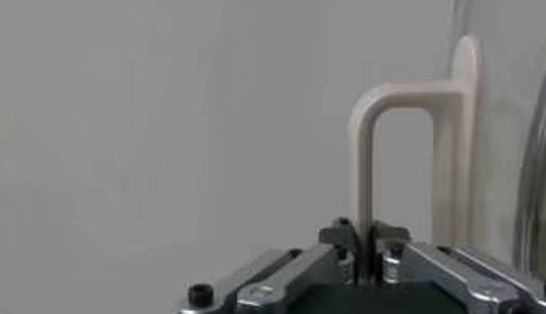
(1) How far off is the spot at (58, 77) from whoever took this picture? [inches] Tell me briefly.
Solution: The spot at (58, 77) sits about 22.3 inches away.
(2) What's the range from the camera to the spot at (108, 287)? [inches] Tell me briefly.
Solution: Around 23.5 inches.
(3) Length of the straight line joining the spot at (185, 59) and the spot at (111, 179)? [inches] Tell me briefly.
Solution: The distance is about 5.8 inches.
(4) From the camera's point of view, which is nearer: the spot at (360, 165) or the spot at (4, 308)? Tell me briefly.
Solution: The spot at (360, 165), by the look of it.
